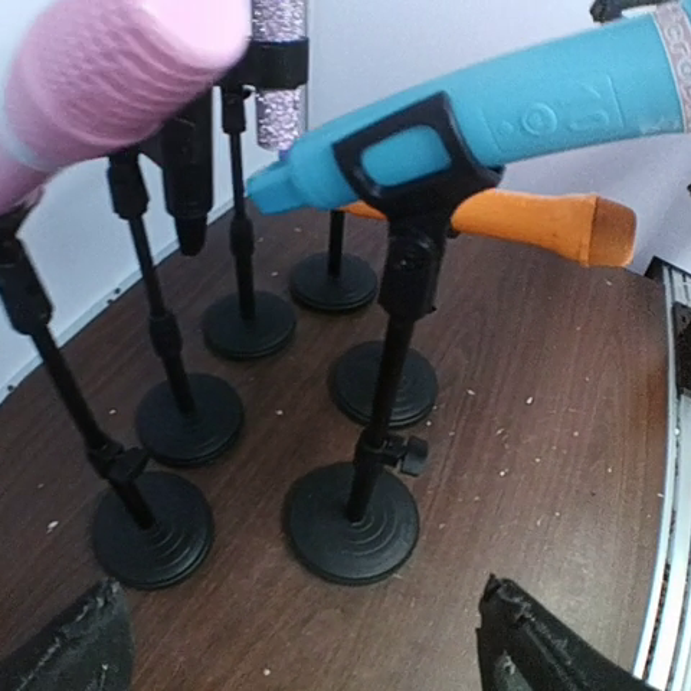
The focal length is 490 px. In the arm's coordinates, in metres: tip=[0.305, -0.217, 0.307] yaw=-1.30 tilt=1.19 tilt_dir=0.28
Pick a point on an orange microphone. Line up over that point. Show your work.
Orange microphone: pixel (590, 229)
Spot straight below the gripper: below the image
Gap right in the image ~ 0.174 m
Gap up in the image ~ 0.209 m
Image right, in the arm's axes = (cos(yaw), sin(yaw)) = (cos(-1.30), sin(-1.30)) = (0.267, -0.964)
Image up, in the arm's axes = (-sin(yaw), cos(yaw)) = (0.964, 0.267)
Move = gap right * image right + gap up * image up = 0.174 * (0.267, -0.964) + 0.209 * (0.964, 0.267) = (0.248, -0.112) m
Goal = tip + move = (0.305, -0.217) + (0.248, -0.112) = (0.553, -0.329) m
Distance to move = sqrt(0.248**2 + (-0.112)**2) = 0.272 m
Already lined up (within 0.02 m)? 0.272 >= 0.02, so no
